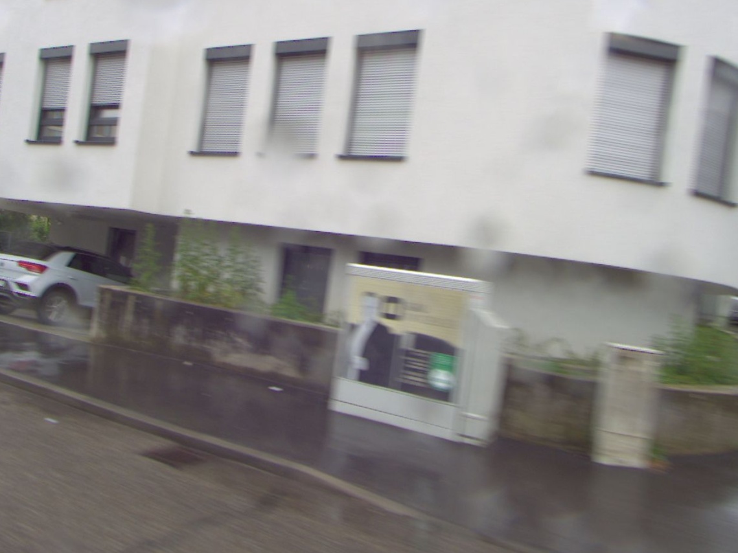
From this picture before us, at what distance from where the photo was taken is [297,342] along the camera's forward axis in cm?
786

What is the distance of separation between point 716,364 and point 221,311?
6.59 metres

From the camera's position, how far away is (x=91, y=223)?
17252 millimetres

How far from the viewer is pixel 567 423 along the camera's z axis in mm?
6475

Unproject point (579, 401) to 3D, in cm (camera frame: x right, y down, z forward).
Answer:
(204, 118, 645)

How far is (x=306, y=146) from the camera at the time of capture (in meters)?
9.99

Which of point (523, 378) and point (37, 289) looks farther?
point (37, 289)

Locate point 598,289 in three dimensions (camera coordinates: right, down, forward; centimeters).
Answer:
(316, 17, 923)

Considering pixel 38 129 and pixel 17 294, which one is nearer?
pixel 17 294

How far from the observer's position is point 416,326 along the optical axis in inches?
260

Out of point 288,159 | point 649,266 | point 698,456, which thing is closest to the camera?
point 698,456

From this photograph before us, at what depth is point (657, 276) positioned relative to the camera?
9629 mm

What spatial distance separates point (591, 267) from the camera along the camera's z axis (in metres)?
9.21

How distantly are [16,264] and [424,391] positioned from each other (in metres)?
8.60

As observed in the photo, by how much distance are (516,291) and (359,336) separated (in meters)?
3.17

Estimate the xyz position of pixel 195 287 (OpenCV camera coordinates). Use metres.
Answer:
(-3.20, 0.20, 11.50)

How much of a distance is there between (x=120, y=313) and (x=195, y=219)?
2577 mm

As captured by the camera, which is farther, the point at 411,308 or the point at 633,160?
the point at 633,160

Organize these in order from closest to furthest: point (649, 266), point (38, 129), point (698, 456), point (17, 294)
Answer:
1. point (698, 456)
2. point (649, 266)
3. point (17, 294)
4. point (38, 129)

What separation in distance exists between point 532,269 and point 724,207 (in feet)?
8.96

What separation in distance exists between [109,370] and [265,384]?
9.77 feet

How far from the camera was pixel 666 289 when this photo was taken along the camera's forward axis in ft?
32.1

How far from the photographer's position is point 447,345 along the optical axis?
6.49 metres
